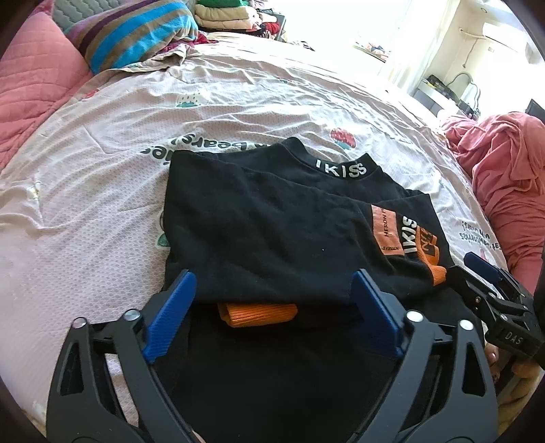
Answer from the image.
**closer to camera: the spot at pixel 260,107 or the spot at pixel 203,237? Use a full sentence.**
Of the two, the spot at pixel 260,107 and the spot at pixel 203,237, the one nearest the camera is the spot at pixel 203,237.

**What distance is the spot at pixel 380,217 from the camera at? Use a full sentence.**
Along the camera's viewing axis, the spot at pixel 380,217 is 9.3 inches out.

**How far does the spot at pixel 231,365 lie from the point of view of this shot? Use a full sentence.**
The depth at the spot at pixel 231,365 is 4.3 inches.

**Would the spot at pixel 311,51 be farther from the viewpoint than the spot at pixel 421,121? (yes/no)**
yes

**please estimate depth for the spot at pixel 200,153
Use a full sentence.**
The spot at pixel 200,153 appears at a camera distance of 8.8 inches.

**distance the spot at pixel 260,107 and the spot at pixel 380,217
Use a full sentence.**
Going straight from the spot at pixel 260,107 to the spot at pixel 380,217 covers 11.0 inches.

